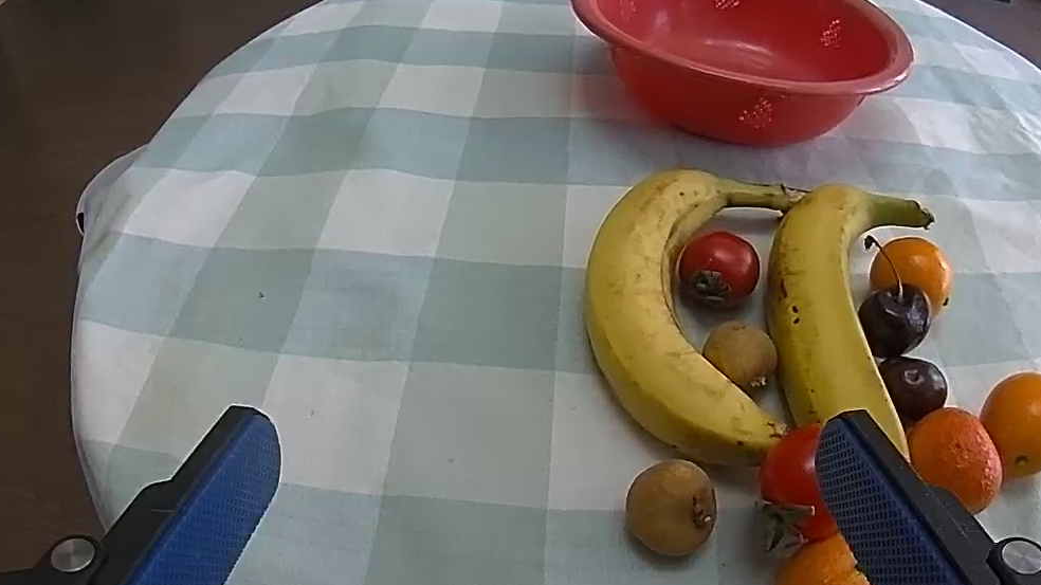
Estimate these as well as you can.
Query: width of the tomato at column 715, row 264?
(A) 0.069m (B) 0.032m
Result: B
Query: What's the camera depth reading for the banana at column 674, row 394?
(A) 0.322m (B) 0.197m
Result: B
